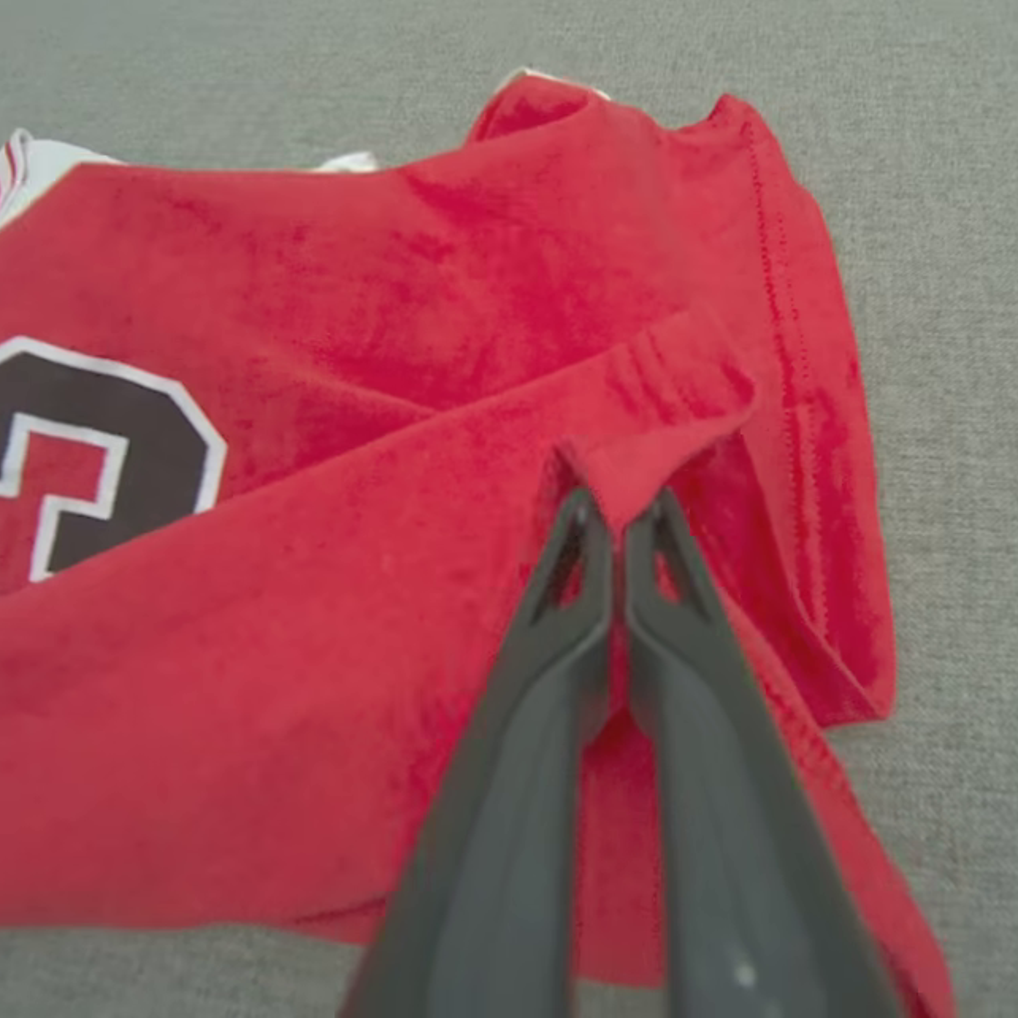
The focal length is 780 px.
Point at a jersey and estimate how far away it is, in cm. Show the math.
Pixel: (76, 465)
Edges: (242, 920), (300, 174)
Size in pixels = sqrt((300 - 242)^2 + (920 - 174)^2) = 748 px
Real size: about 14.1 cm
Depth = focal length * real size / size in pixels = 780 * 14.1 / 748 = 14.7 cm
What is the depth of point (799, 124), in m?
0.23
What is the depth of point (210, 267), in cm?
15.3
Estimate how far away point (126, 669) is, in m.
0.13
